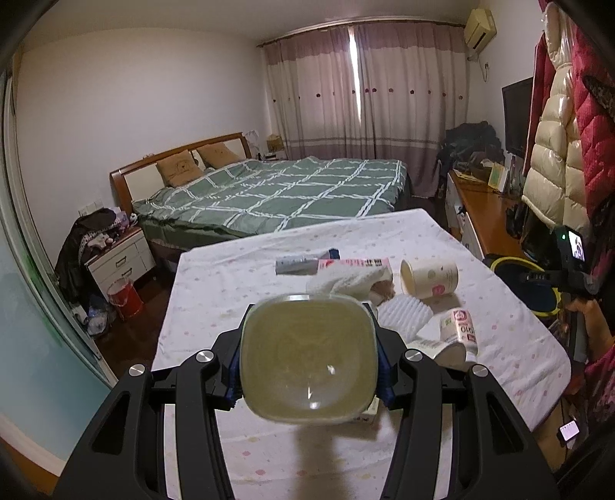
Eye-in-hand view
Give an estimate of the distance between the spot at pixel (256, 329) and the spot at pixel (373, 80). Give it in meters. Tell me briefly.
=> Around 3.4 m.
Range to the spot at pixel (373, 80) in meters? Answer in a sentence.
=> Its depth is about 2.4 m.
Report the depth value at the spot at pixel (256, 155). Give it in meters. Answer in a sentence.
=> Its depth is about 3.3 m.
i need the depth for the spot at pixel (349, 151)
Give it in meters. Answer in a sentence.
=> The camera is 3.0 m from the spot at pixel (349, 151).
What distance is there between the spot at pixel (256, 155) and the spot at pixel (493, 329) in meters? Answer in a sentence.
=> They're about 3.6 m apart.
